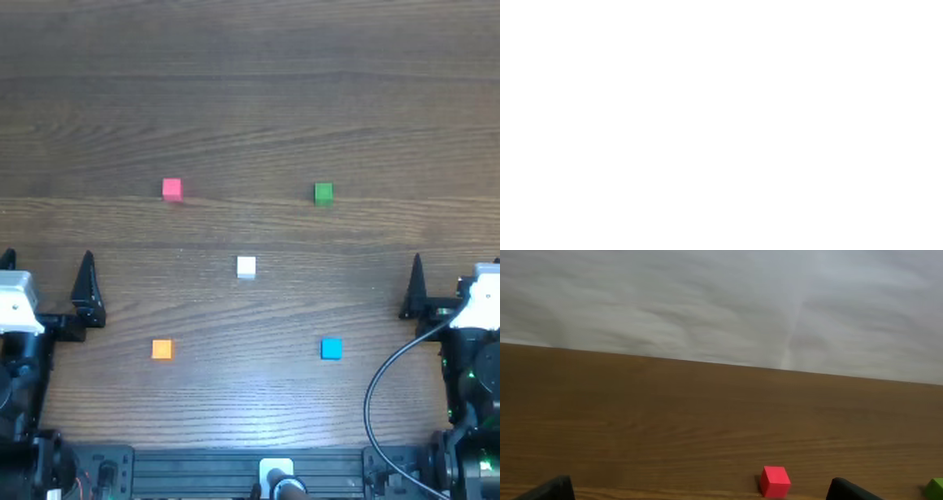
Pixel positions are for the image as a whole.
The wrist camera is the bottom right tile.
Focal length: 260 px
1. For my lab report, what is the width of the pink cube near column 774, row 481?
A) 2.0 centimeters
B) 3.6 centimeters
B
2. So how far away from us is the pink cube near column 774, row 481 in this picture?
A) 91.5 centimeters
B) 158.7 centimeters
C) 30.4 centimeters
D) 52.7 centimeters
C
